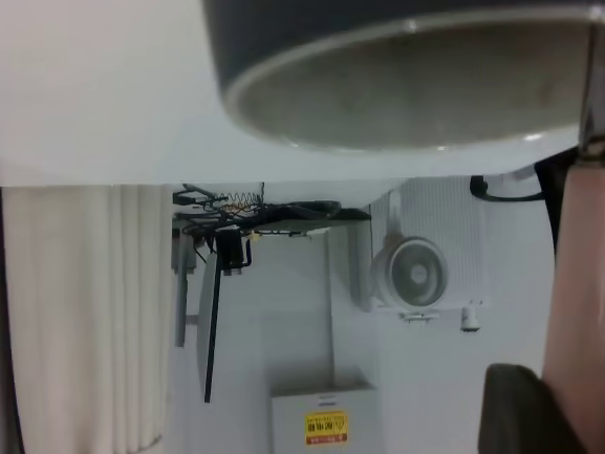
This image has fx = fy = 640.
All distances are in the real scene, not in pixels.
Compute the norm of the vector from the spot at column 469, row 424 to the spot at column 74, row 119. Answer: 2.62 metres
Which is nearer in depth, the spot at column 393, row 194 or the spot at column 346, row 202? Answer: the spot at column 346, row 202
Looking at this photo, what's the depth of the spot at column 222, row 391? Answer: 2.68 metres
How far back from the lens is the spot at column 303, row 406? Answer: 2.65 metres
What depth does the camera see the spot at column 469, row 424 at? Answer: 2.74 metres
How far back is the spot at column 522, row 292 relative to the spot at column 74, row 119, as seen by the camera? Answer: 2.36 metres
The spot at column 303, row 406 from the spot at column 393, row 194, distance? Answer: 0.96 metres
